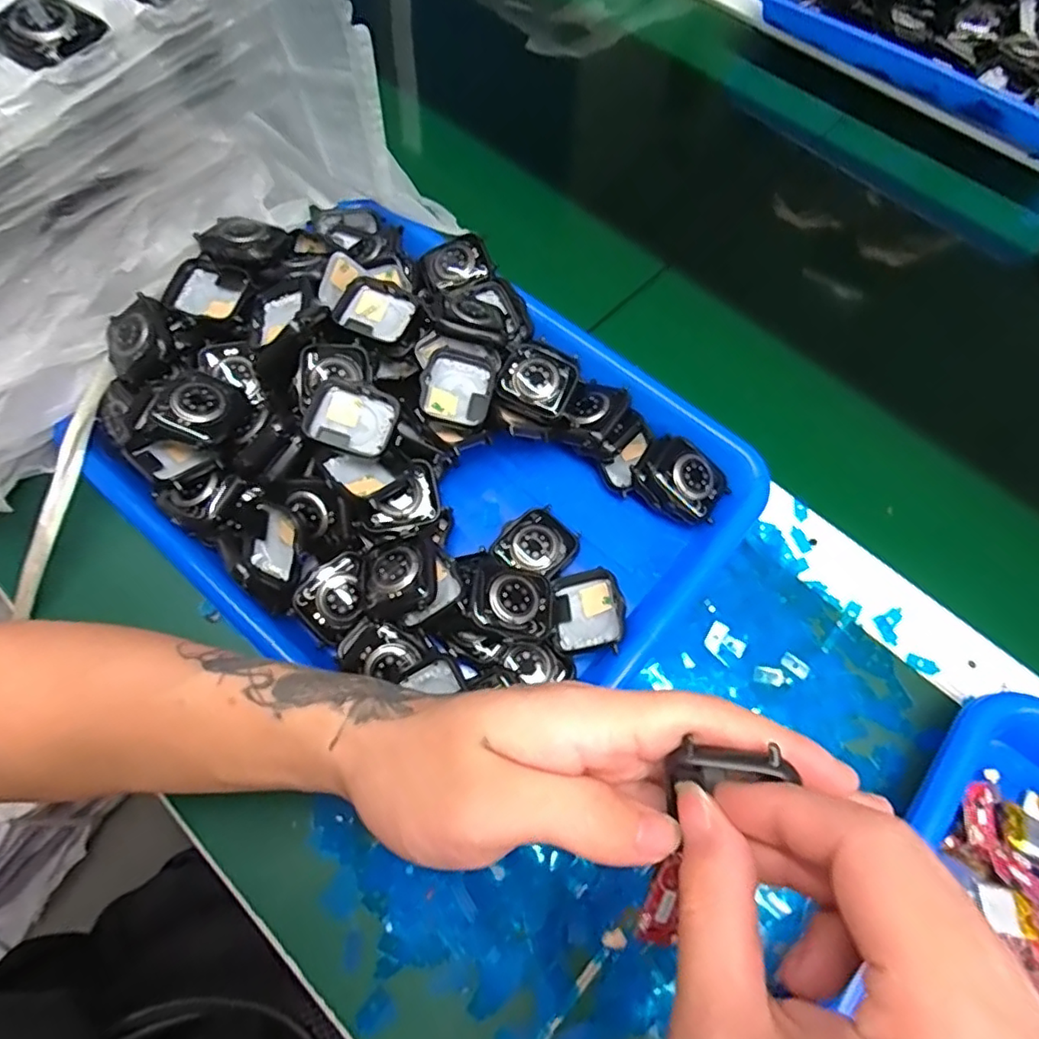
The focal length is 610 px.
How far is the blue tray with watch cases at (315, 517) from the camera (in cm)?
33.0
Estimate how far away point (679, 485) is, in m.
0.327
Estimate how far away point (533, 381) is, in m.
0.336
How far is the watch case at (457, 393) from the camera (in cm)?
33.4
